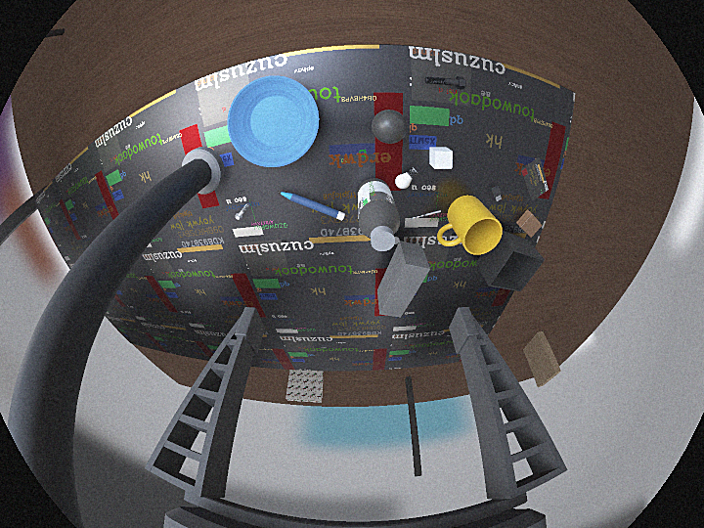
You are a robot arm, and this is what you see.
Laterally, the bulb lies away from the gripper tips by 80 mm to the right.
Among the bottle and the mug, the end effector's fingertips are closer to the bottle.
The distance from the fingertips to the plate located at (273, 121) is 345 mm.
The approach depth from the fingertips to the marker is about 302 mm.
